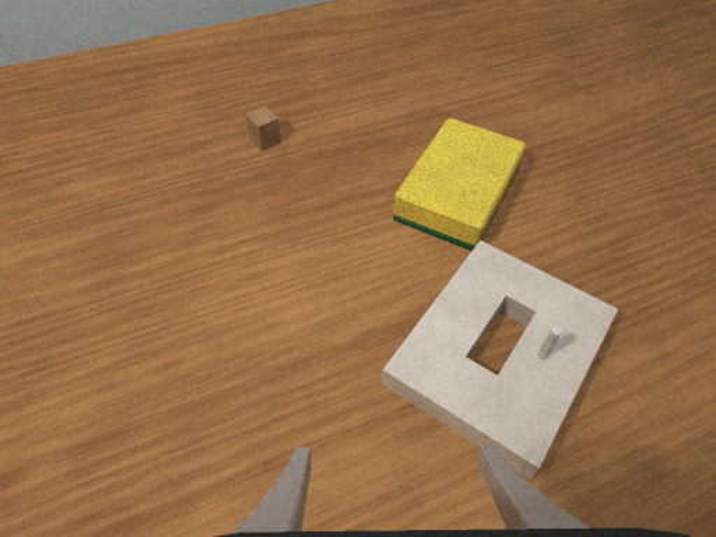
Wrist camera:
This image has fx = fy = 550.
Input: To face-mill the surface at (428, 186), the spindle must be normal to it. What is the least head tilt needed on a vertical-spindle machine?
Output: Roughly 0°.
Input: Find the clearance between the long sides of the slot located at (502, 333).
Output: Roughly 0.022 meters.
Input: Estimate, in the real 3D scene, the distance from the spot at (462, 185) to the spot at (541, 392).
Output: Roughly 0.167 meters.
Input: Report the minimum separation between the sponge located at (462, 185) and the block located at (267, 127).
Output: Roughly 0.126 meters.
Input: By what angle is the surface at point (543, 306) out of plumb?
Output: Roughly 89°.
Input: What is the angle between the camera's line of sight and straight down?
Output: Roughly 38°.
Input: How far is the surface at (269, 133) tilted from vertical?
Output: Roughly 0°.
